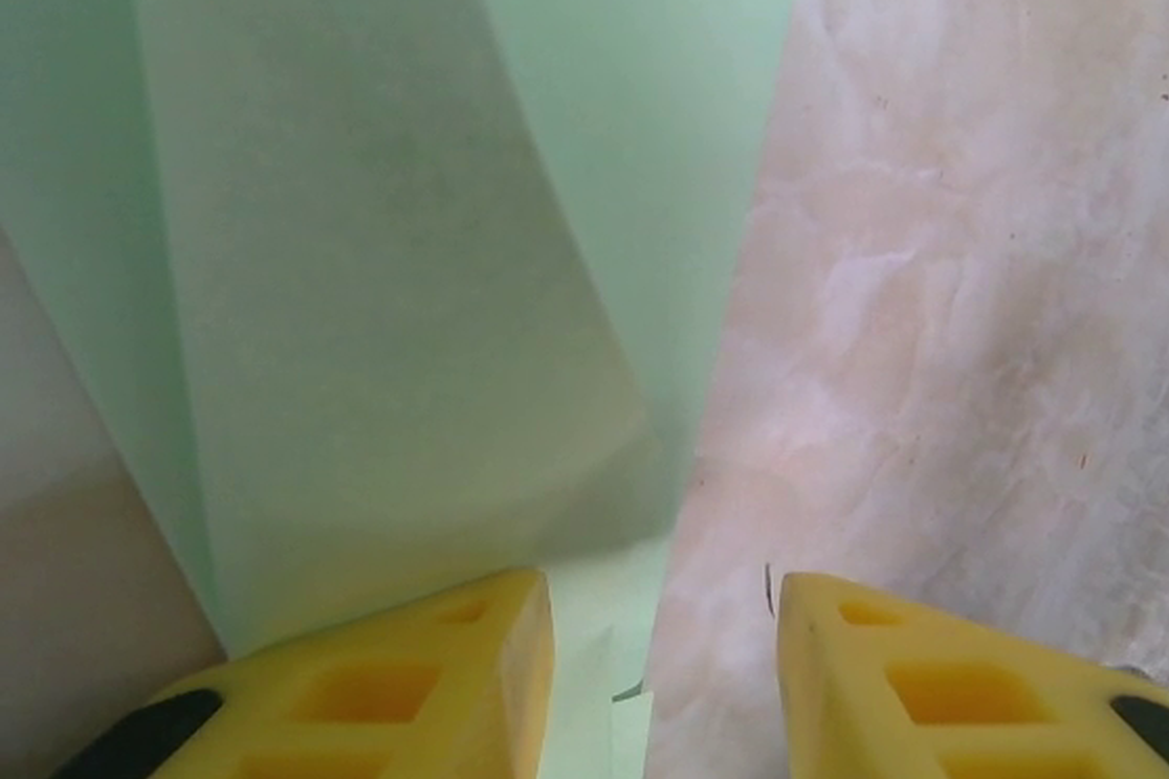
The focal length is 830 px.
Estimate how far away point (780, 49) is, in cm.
9.5
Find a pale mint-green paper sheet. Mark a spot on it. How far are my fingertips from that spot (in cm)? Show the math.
Where the fingertips would meet: pixel (663, 609), depth: about 9.4 cm
Pale mint-green paper sheet: pixel (384, 70), depth: about 6.4 cm
Ahead = object depth - fingertip depth = 6.4 - 9.4 = -3.0 cm
Right of the fingertips: about -2.2 cm
Down from the fingertips: about -5.3 cm
Total distance = sqrt(ahead^2 + right^2 + down^2) = sqrt((-3.0)^2 + (-2.2)^2 + (-5.3)^2) = 6.5 cm
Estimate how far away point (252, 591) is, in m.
0.07
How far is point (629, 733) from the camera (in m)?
0.11
